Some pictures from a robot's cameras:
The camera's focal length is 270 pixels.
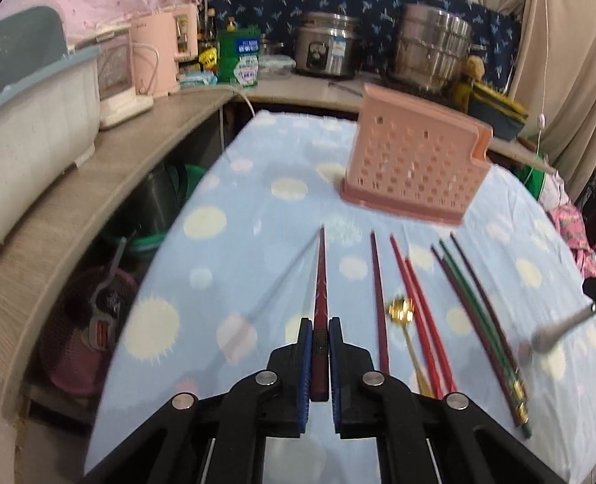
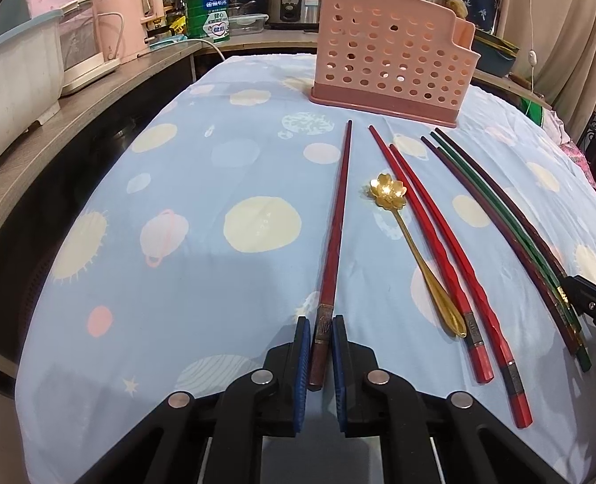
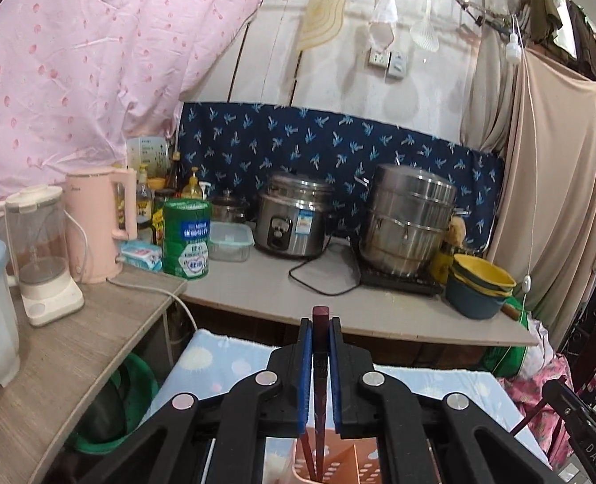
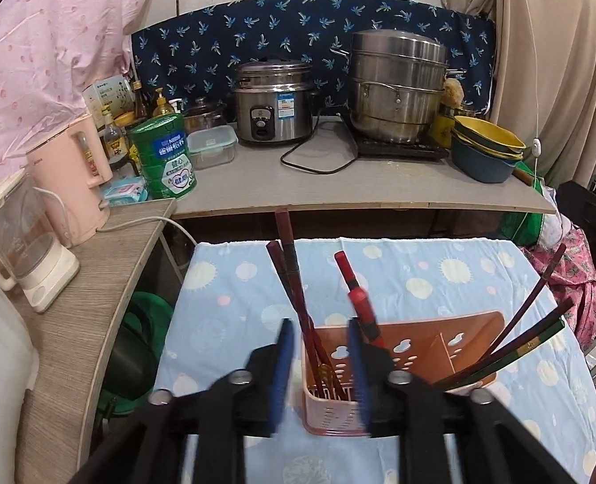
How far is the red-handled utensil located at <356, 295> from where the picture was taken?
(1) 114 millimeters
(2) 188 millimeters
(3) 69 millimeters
(1)

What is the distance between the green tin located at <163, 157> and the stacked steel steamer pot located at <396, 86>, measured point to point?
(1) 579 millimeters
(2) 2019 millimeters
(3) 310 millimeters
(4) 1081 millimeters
(1)

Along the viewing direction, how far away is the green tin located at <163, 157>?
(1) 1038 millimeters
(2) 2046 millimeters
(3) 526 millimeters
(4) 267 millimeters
(3)

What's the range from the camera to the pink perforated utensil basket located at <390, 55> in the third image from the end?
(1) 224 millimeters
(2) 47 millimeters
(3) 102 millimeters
(1)

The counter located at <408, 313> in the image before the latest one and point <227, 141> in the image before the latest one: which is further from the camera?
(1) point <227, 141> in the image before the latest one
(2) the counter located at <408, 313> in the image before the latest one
(1)

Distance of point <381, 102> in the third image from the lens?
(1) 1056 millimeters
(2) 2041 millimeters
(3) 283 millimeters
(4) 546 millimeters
(1)

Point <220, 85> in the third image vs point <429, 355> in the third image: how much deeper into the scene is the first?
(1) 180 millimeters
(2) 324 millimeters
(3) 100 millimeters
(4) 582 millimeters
(2)

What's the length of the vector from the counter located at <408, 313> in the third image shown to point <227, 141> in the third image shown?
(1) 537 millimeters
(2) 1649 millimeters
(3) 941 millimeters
(3)

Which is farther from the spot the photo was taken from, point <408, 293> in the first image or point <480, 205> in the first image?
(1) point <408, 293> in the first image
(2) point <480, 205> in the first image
(2)

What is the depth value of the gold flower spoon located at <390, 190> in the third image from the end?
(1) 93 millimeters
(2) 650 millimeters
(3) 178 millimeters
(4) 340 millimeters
(3)

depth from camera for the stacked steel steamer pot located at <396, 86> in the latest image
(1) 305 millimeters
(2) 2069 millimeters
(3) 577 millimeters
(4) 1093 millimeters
(3)

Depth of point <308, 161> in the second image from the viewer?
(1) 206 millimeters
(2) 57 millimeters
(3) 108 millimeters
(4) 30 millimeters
(1)

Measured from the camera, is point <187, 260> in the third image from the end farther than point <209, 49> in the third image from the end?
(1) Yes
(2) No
(2)

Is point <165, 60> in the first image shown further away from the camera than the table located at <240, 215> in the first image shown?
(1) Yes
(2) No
(1)

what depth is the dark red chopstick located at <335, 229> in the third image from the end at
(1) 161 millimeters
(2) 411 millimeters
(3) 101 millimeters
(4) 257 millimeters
(1)

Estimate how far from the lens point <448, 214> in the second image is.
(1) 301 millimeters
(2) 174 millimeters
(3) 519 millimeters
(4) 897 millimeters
(2)

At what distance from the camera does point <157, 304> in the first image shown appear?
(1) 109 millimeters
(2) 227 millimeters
(2)

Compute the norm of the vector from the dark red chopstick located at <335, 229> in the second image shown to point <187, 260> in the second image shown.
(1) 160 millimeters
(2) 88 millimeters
(2)

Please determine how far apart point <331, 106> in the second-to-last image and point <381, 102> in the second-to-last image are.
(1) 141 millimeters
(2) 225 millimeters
(2)

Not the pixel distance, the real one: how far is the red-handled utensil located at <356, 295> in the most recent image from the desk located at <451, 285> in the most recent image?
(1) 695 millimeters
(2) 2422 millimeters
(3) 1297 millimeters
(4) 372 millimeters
(4)

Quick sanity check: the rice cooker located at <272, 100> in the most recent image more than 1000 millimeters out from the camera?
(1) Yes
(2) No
(2)

